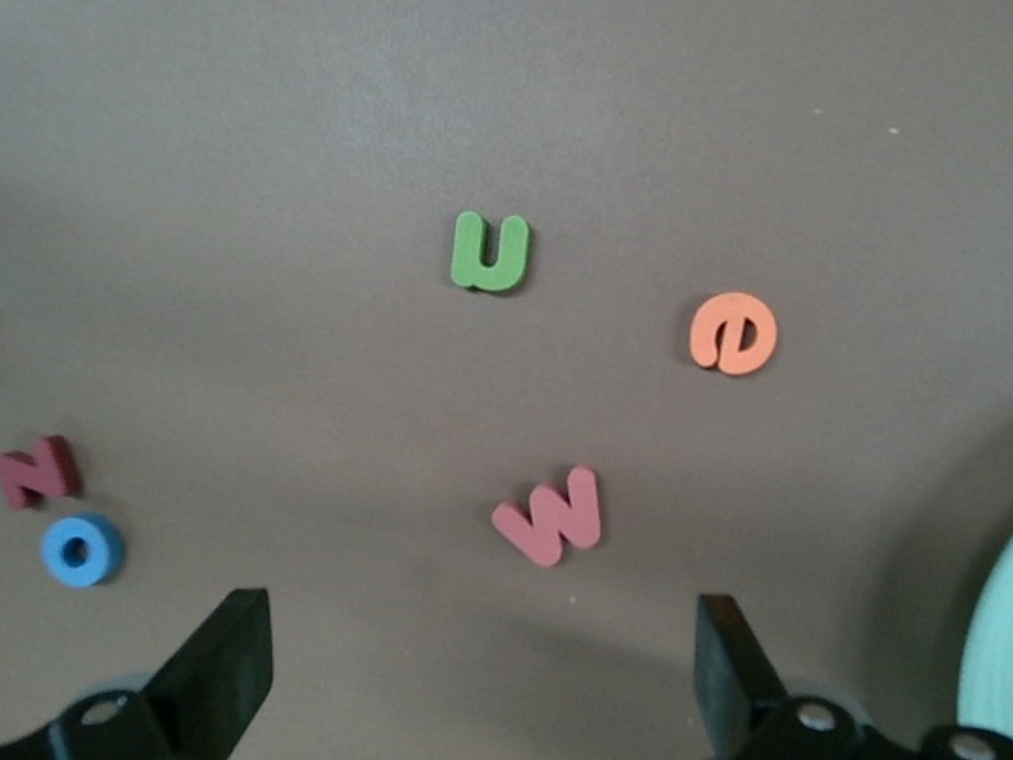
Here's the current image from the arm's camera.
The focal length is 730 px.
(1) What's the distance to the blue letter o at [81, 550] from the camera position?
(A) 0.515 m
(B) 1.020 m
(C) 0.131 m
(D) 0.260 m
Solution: (D)
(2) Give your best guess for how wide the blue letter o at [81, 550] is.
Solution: 0.028 m
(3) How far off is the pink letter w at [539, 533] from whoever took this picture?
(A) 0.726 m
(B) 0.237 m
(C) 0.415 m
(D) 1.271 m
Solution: (B)
